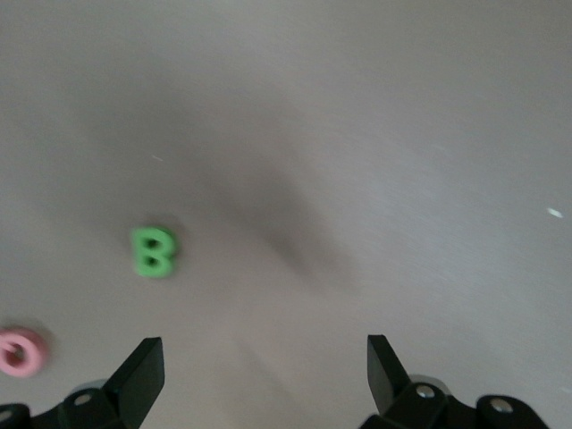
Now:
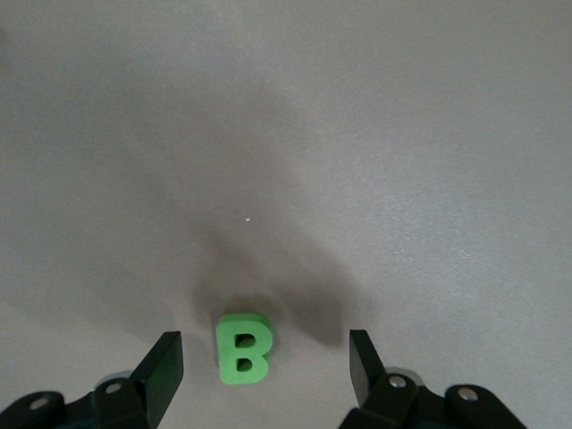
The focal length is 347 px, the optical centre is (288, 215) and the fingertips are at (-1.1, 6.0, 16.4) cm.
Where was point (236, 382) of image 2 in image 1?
[147, 275]
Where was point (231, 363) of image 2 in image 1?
[143, 260]
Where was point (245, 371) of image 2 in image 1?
[154, 267]
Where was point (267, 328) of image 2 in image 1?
[170, 237]
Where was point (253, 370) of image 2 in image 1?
[160, 267]
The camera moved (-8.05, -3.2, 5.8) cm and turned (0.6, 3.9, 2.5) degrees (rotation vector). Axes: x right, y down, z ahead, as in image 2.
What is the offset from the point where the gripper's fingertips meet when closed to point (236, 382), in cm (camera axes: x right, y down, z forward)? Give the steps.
Match in image 1: (147, 275)
Lens distortion: small
With the camera's turn undone = (147, 275) rotated by (-0.6, -3.9, -2.5) degrees = (121, 287)
Shift in x = 121 - 236 = -115 px
Pixels from centre = 121 - 288 = -167 px
Depth = (focal length * move right - pixels from centre * move ahead) / shift = (347 * (-8.05) - (-167) * 5.8) / (-115) = (-2793.35 - (-968.6)) / (-115) = -1824.75 / (-115) = 15.9 cm
Right of the camera = (x - centre x) * depth / focal length = (236 - 288) * 15.9 / 347 = -2.4 cm
Down from the camera = (y - centre y) * depth / focal length = (382 - 215) * 15.9 / 347 = 7.7 cm
From the fingertips = (right, down, depth) - fingertips = (-2.4, 7.7, 15.9) - (-1.1, 6.0, 16.4) = (-1.3, 1.7, -0.5) cm
Between the fingers? maybe
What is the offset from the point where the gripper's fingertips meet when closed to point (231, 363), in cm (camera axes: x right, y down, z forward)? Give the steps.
Match in image 1: (143, 260)
Lens distortion: small
With the camera's turn undone = (143, 260) rotated by (-0.6, -3.9, -2.5) degrees = (116, 272)
Shift in x = 116 - 231 = -115 px
Pixels from centre = 116 - 288 = -172 px
Depth = (focal length * move right - pixels from centre * move ahead) / shift = (347 * (-8.05) - (-172) * 5.8) / (-115) = (-2793.35 - (-997.6)) / (-115) = -1795.75 / (-115) = 15.6 cm
Right of the camera = (x - centre x) * depth / focal length = (231 - 288) * 15.6 / 347 = -2.6 cm
Down from the camera = (y - centre y) * depth / focal length = (363 - 215) * 15.6 / 347 = 6.7 cm
From the fingertips = (right, down, depth) - fingertips = (-2.6, 6.7, 15.6) - (-1.1, 6.0, 16.4) = (-1.5, 0.7, -0.8) cm
Between the fingers? yes
